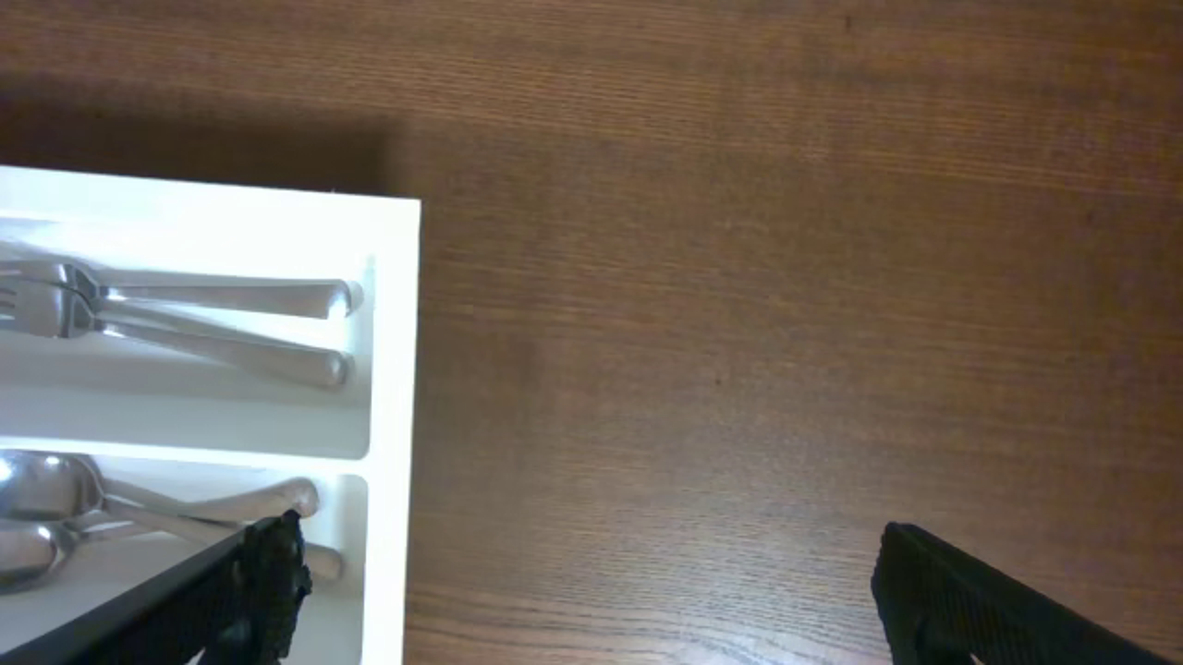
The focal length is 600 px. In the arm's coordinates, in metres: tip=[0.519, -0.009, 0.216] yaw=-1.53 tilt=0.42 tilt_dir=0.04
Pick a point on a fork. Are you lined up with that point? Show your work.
Fork: pixel (47, 311)
Spot straight below the gripper: (587, 395)
Gap right in the image ≈ -0.272 m
Gap up in the image ≈ 0.043 m
Image right, in the arm's axes = (cos(yaw), sin(yaw)) = (cos(-1.53), sin(-1.53)) = (0.041, -0.999)
Image up, in the arm's axes = (-sin(yaw), cos(yaw)) = (0.999, 0.041)
Move = gap right × image right + gap up × image up = -0.272 × (0.041, -0.999) + 0.043 × (0.999, 0.041) = (0.032, 0.273) m
New position = tip + move = (0.519, -0.009) + (0.032, 0.273) = (0.551, 0.264) m
Distance to move = √(0.032² + 0.273²) = 0.275 m
Lined up (within 0.02 m)? 0.275 ≥ 0.02, so no
